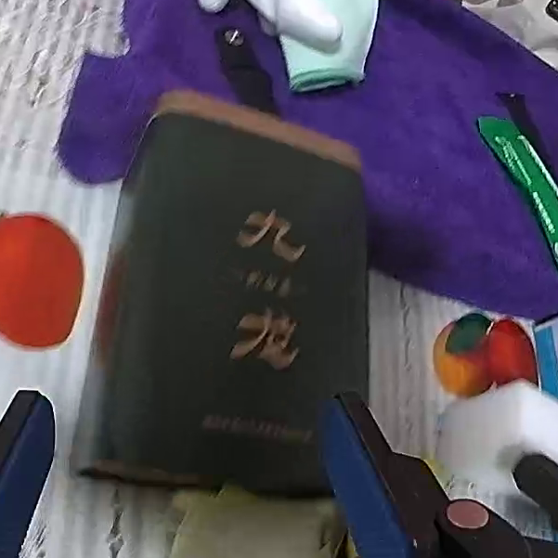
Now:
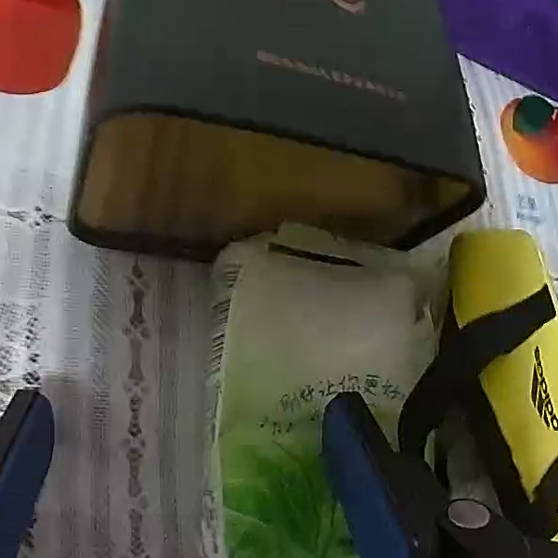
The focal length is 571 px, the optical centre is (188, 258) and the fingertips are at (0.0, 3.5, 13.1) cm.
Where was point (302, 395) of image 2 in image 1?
out of view
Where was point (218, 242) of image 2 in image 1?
[177, 484]
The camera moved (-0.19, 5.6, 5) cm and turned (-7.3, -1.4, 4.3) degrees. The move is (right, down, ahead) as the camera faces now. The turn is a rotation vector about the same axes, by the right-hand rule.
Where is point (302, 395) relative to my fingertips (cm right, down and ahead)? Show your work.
Same point in image 1: out of view, so can't triangulate
Estimated depth ≈ 11.6 cm
Right of the camera = (x - centre x) * depth / focal length = (302 - 188) * 11.6 / 571 = 2.3 cm
Down from the camera = (y - centre y) * depth / focal length = (395 - 258) * 11.6 / 571 = 2.8 cm
From the fingertips = (right, down, depth) - fingertips = (2.3, 2.8, 11.6) - (0.0, 3.5, 13.1) = (2.3, -0.7, -1.5) cm
Would closing now pinch that exact spot? maybe
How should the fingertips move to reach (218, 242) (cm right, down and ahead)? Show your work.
Same point in image 1: (177, 484)
Lens distortion: too large to triangulate
Estimated depth ≈ 13.6 cm
Right of the camera = (x - centre x) * depth / focal length = (218 - 188) * 13.6 / 571 = 0.7 cm
Down from the camera = (y - centre y) * depth / focal length = (242 - 258) * 13.6 / 571 = -0.4 cm
From the fingertips = (right, down, depth) - fingertips = (0.7, -0.4, 13.6) - (0.0, 3.5, 13.1) = (0.7, -3.9, 0.5) cm
Would closing now pinch that exact spot? no
